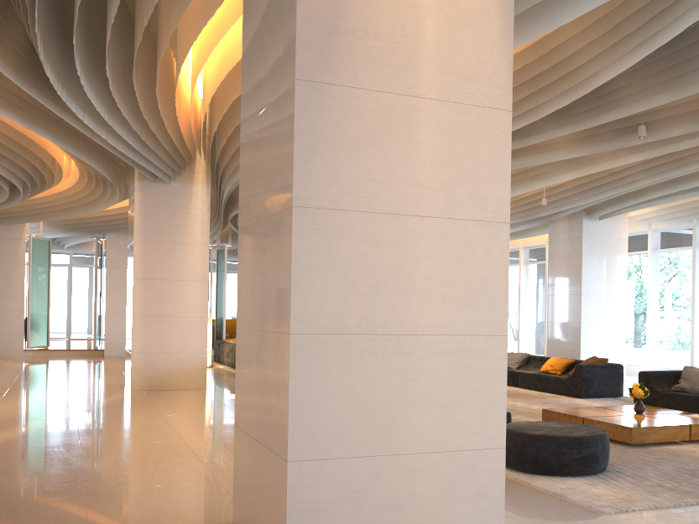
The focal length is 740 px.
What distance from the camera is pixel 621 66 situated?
6.47 m

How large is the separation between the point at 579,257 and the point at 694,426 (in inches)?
335

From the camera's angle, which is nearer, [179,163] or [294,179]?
[294,179]

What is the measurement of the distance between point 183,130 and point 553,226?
30.2 ft

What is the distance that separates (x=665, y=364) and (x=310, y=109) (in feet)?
50.9

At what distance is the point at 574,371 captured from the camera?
12.3m

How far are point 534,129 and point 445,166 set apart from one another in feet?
18.1

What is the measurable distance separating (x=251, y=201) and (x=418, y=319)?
4.34 feet

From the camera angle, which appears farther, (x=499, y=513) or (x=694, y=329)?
(x=694, y=329)

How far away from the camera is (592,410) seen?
8.87 m

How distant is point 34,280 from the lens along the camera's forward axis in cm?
2154

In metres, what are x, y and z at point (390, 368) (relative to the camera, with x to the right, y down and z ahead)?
(0.21, 0.55, 3.82)

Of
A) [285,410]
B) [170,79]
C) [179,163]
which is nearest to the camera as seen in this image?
[285,410]

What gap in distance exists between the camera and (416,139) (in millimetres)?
3945

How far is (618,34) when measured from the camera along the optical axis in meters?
6.18

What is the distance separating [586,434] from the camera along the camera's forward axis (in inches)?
243

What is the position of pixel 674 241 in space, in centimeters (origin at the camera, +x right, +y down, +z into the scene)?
(752, -49, 1693)

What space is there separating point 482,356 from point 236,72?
5956 mm

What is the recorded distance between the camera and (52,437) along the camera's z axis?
25.9 feet

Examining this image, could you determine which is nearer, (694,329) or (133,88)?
(133,88)

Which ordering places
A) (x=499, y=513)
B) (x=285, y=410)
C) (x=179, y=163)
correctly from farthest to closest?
1. (x=179, y=163)
2. (x=499, y=513)
3. (x=285, y=410)

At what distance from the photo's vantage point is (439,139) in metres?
3.99

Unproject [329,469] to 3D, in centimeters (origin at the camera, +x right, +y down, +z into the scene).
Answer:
(-10, 104, 367)
